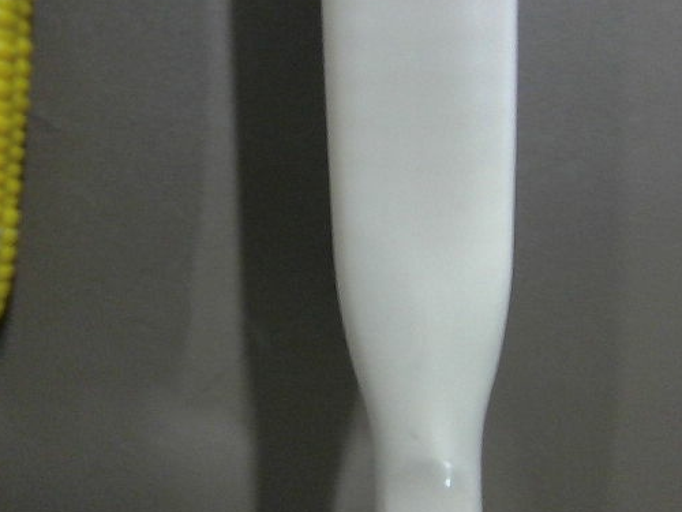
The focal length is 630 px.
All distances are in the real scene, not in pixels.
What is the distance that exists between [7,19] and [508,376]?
0.180 meters

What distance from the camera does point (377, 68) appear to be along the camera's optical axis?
12.2cm

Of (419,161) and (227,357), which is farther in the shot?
(227,357)

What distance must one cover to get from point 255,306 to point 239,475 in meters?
0.056

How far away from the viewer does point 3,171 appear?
163mm

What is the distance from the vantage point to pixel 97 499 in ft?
0.650

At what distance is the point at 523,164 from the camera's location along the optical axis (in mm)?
201

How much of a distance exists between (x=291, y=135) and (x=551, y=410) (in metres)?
0.130

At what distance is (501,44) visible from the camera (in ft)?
0.399

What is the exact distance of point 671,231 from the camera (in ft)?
0.702

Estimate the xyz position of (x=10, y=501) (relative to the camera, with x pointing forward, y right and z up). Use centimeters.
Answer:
(19.4, -10.0, -7.4)

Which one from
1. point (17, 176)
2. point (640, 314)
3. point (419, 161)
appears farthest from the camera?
point (640, 314)

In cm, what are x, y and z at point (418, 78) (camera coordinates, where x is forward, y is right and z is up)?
(12.0, 1.5, 3.4)

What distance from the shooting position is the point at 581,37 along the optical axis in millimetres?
197

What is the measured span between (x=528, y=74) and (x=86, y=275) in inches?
5.80

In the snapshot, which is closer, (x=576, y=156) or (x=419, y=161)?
(x=419, y=161)

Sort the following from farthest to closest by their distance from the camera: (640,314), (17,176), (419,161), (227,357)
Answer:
(640,314) → (227,357) → (17,176) → (419,161)

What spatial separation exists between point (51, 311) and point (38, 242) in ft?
0.067

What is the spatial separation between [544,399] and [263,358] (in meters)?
0.099

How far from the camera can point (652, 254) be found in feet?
0.703

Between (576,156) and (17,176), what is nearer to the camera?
(17,176)

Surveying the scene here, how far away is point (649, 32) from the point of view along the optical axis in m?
0.201

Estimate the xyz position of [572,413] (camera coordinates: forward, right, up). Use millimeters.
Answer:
(220, 82, -56)
